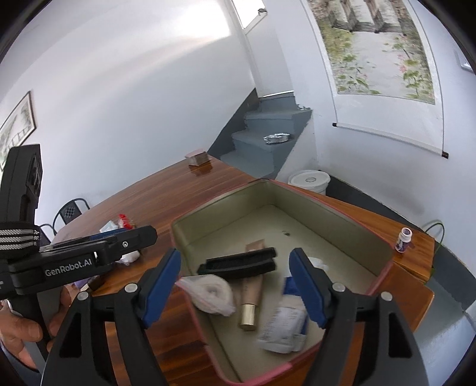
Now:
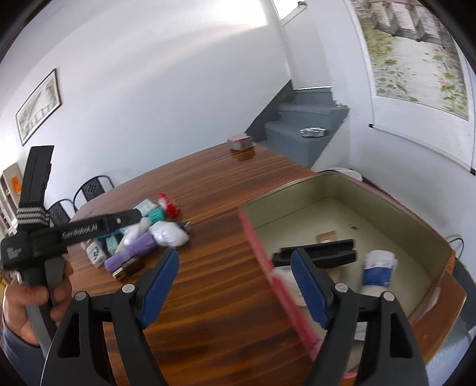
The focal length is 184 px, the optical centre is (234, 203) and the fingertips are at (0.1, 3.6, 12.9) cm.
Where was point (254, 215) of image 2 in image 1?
[188, 230]
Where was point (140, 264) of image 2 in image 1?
[101, 281]
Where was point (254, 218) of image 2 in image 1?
[189, 233]
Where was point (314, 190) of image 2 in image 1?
[248, 199]
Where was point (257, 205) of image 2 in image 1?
[190, 221]
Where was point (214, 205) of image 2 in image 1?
[164, 222]
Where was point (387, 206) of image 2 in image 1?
[320, 209]
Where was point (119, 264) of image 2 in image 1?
[85, 282]
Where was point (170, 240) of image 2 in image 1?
[124, 258]
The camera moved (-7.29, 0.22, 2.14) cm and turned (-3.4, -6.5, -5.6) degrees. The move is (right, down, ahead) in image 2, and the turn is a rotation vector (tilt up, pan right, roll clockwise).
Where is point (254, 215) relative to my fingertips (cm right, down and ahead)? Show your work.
In image 1: (188, 230)
Lens distortion: small
With the camera's turn undone = (188, 230) rotated by (3.4, 6.5, 5.6) degrees = (208, 215)
Disparity in x = 208 − 254 = -46 px
Pixels from centre = 208 − 234 = -26 px
Depth = (focal length × move right − pixels from centre × move ahead) / disparity = (184 × (-7.29) − (-26) × 2.14) / (-46) = (-1341.36 − (-55.64)) / (-46) = -1285.72 / (-46) = 28.0 cm
Right of the camera = (x − centre x) × depth / focal length = (254 − 234) × 28.0 / 184 = 3.0 cm
Down from the camera = (y − centre y) × depth / focal length = (215 − 203) × 28.0 / 184 = 1.8 cm
From the fingertips = (right, down, depth) − fingertips = (3.0, 1.8, 28.0) − (0.1, 3.6, 12.9) = (2.9, -1.8, 15.1) cm
Between the fingers? no
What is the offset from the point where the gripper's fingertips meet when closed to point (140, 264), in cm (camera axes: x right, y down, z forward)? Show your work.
In image 1: (101, 281)
Lens distortion: too large to triangulate
Depth by eye ≈ 27.1 cm
Right of the camera ≈ -16.0 cm
Down from the camera ≈ 10.5 cm
From the fingertips = (right, down, depth) − fingertips = (-16.0, 10.5, 27.1) − (0.1, 3.6, 12.9) = (-16.1, 6.9, 14.2) cm
Between the fingers? no
